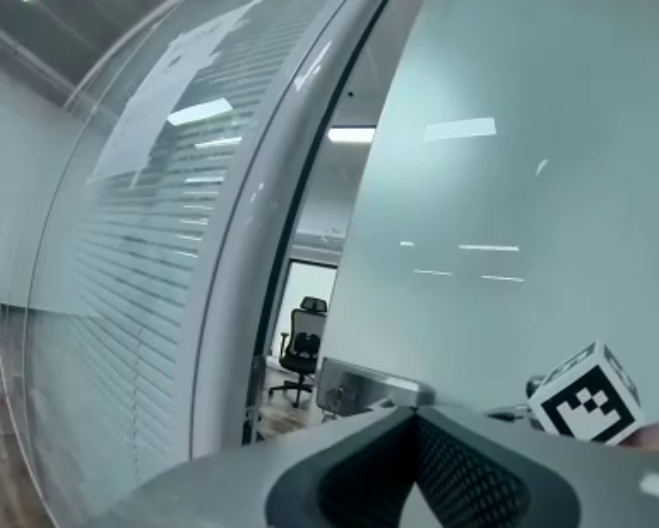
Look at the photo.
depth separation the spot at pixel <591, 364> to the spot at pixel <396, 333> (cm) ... 21.0
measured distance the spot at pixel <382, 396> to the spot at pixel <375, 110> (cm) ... 302.0
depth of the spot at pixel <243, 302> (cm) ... 21.3
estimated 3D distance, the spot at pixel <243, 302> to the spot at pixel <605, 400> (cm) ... 27.4
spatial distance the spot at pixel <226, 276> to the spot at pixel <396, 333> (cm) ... 21.0
